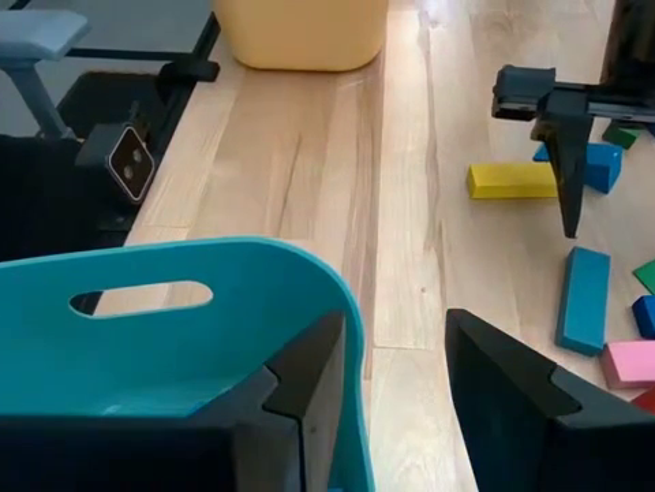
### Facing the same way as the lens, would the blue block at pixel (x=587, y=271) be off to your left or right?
right

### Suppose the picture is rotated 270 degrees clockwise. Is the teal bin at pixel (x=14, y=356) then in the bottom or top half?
bottom

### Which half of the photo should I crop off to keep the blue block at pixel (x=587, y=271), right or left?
left

